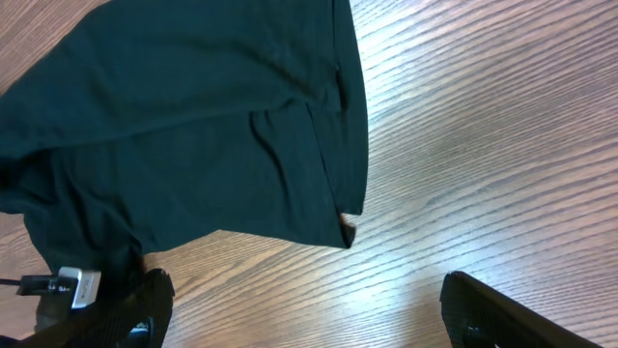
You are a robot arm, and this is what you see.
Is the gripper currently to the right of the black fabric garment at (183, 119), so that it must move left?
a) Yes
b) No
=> a) Yes
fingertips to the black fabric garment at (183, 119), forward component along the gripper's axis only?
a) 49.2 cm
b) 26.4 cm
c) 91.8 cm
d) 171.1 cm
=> b) 26.4 cm
